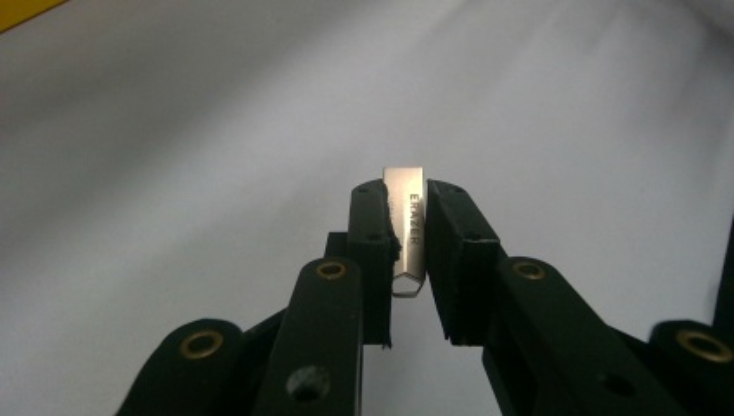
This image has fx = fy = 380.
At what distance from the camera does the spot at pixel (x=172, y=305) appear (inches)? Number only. 4.6
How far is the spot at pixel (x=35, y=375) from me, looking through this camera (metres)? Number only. 0.102
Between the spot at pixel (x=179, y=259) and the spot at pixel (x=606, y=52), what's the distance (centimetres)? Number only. 25.6
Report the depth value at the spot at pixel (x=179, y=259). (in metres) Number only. 0.121
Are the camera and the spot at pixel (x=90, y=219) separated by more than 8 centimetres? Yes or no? Yes.
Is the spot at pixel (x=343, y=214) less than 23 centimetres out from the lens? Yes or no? Yes.
